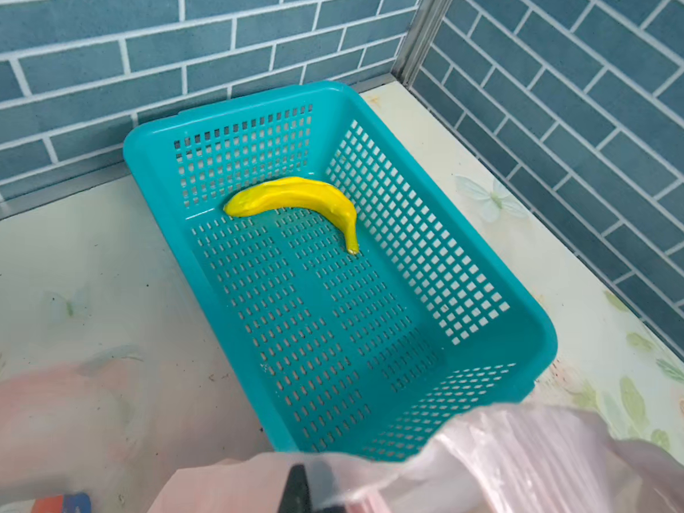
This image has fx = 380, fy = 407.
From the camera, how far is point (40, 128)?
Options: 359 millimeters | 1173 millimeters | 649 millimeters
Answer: 359 millimeters
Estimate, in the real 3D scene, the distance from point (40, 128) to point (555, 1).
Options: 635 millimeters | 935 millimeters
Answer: 635 millimeters
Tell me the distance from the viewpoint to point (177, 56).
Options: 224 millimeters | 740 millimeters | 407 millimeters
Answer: 407 millimeters
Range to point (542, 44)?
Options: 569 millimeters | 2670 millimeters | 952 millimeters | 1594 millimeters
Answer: 569 millimeters
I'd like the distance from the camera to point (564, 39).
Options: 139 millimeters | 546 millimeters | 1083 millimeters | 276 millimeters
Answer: 546 millimeters
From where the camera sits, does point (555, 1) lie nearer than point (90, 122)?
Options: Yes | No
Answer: No
